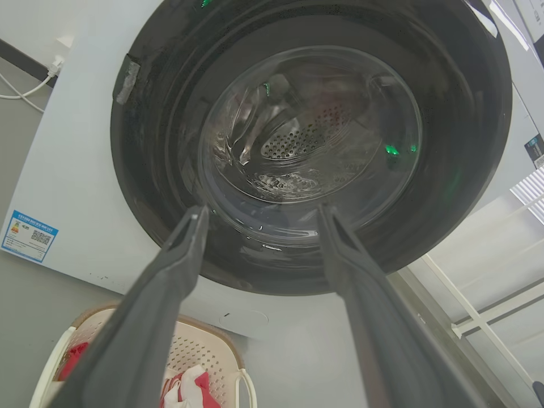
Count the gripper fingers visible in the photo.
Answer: Two
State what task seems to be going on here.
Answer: Doing laundry
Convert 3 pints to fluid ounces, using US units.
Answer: Three US pints equal 48 US fluid ounces.
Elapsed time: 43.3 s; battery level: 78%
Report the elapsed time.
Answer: 43.3 s
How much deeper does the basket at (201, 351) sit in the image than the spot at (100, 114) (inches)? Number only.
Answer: 8.3
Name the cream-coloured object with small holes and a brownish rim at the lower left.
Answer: A basket
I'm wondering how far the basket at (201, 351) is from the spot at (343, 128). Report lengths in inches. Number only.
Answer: 19.0
